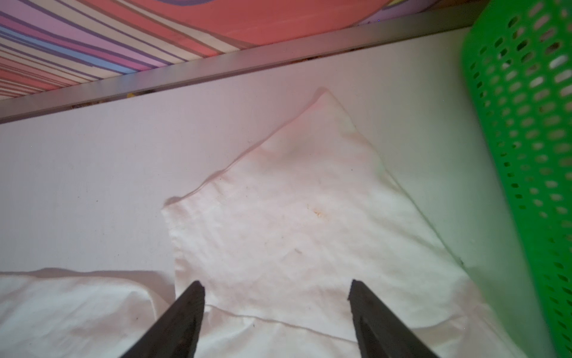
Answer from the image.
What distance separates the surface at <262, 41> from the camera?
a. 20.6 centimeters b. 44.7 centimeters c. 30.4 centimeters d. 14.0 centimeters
a
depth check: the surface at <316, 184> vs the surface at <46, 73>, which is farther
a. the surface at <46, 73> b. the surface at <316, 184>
a
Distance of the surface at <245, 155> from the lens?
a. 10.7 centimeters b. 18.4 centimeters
b
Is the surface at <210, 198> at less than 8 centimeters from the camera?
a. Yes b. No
b
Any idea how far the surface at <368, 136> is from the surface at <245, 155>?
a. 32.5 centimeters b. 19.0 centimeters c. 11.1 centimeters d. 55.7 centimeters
c
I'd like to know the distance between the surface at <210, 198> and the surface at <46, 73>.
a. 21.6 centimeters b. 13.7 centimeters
a
